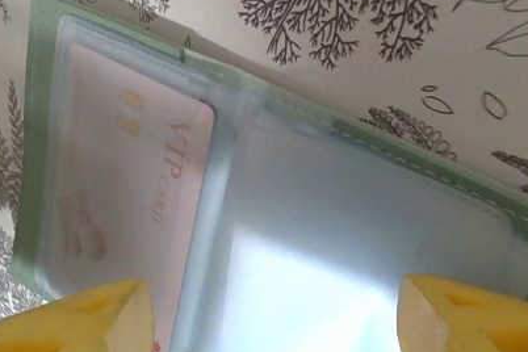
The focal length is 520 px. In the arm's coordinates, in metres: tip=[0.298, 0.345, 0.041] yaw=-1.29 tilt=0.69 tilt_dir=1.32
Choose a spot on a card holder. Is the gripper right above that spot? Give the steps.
Card holder: pixel (275, 250)
Spot straight below the gripper: (334, 257)
Gap right in the picture ≈ -0.015 m
Gap up in the picture ≈ 0.000 m
Picture right, in the arm's axes = (cos(yaw), sin(yaw)) = (cos(-1.29), sin(-1.29)) = (0.277, -0.961)
Picture up, in the arm's axes = (-sin(yaw), cos(yaw)) = (0.961, 0.277)
Move = gap right × picture right + gap up × picture up = -0.015 × (0.277, -0.961) + 0.000 × (0.961, 0.277) = (-0.004, 0.014) m
New position = tip + move = (0.298, 0.345) + (-0.004, 0.014) = (0.294, 0.359) m
Length of the move = √((-0.004)² + 0.014²) = 0.015 m
Lined up (within 0.02 m)? 0.015 < 0.02, so yes
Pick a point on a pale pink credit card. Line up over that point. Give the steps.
Pale pink credit card: pixel (132, 134)
Spot straight below the gripper: (334, 257)
Gap right in the picture ≈ -0.057 m
Gap up in the picture ≈ 0.024 m
Picture right, in the arm's axes = (cos(yaw), sin(yaw)) = (cos(-1.29), sin(-1.29)) = (0.277, -0.961)
Picture up, in the arm's axes = (-sin(yaw), cos(yaw)) = (0.961, 0.277)
Move = gap right × picture right + gap up × picture up = -0.057 × (0.277, -0.961) + 0.024 × (0.961, 0.277) = (0.007, 0.061) m
New position = tip + move = (0.298, 0.345) + (0.007, 0.061) = (0.305, 0.406) m
Length of the move = √(0.007² + 0.061²) = 0.061 m
Lined up to begin with (within 0.02 m)? 0.061 ≥ 0.02, so no
